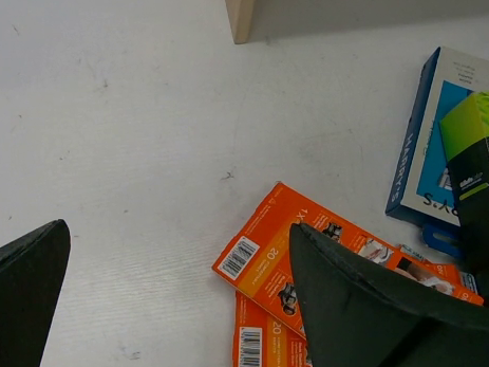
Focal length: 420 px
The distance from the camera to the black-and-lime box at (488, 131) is thirty-four centimetres.
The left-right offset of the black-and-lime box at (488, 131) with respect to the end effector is twenty-four centimetres to the right.
